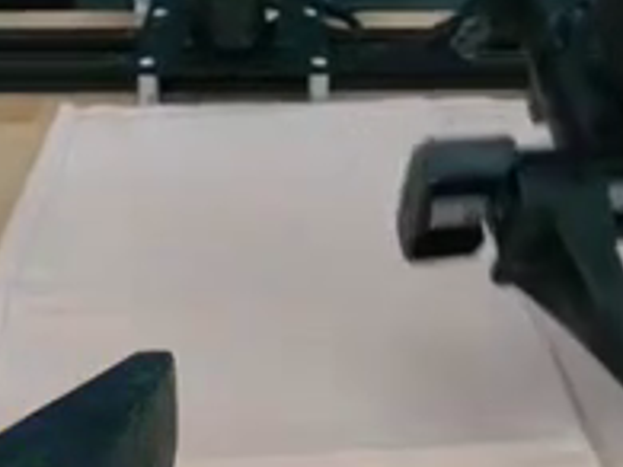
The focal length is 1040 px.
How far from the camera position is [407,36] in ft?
2.250

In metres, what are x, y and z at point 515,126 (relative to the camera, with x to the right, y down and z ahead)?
(0.123, -0.064, 0.616)

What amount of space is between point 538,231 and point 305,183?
0.698ft

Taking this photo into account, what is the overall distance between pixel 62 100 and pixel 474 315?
324mm

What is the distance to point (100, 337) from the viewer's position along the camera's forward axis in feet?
1.366

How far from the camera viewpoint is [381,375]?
395mm

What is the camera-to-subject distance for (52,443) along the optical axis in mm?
81

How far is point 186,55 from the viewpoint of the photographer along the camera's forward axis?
2.136 feet

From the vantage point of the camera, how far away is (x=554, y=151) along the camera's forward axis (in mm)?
355

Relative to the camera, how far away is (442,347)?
41.3 cm

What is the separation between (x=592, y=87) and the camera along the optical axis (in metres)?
0.366

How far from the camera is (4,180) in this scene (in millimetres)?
543

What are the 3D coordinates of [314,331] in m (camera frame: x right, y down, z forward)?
(0.002, 0.039, 0.421)

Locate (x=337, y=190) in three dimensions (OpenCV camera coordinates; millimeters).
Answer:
(14, -23, 537)
